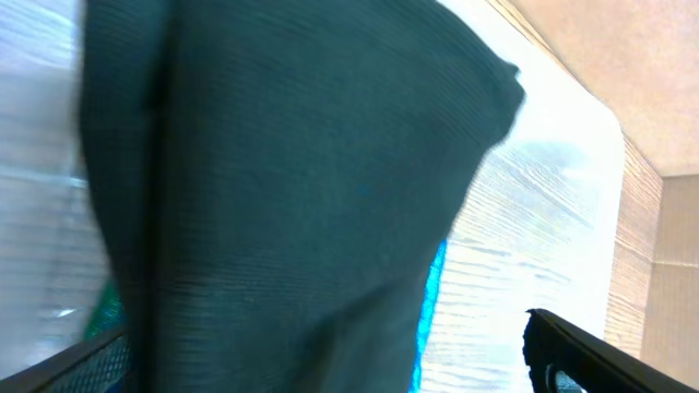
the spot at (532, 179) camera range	0.411 meters
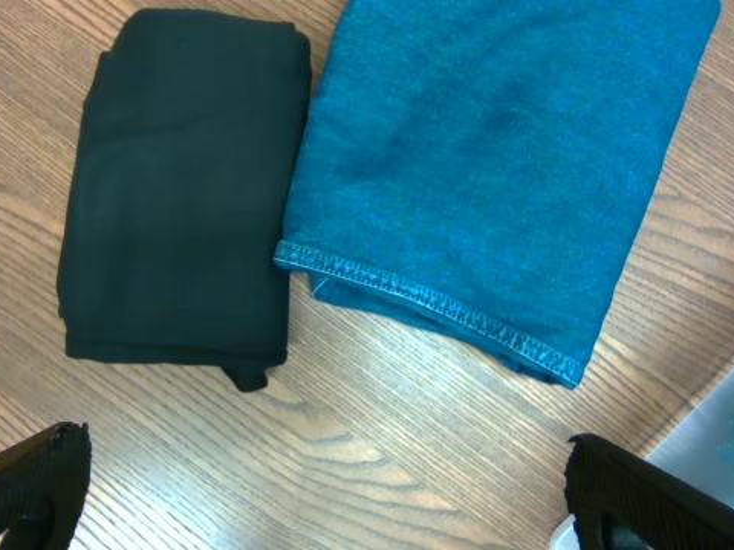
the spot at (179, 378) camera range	0.341 meters
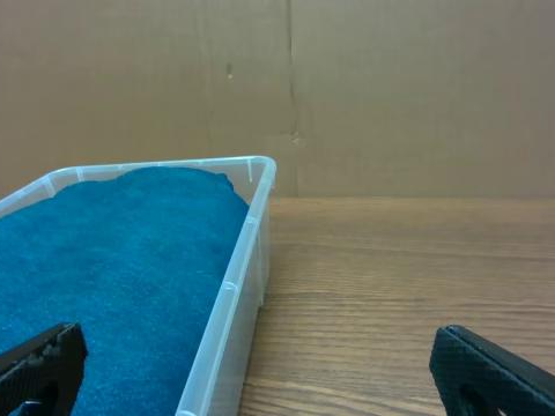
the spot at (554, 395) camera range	0.062 meters
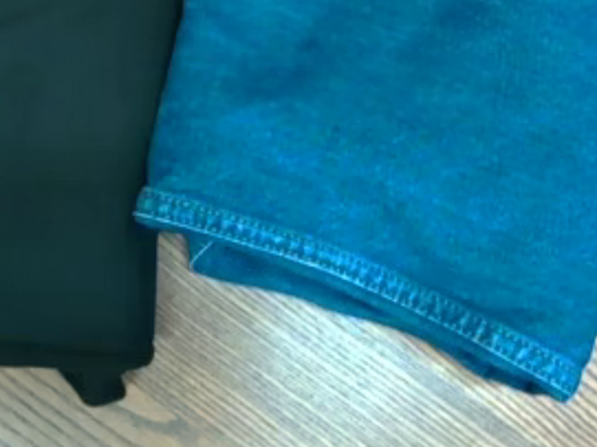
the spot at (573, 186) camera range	0.317 meters
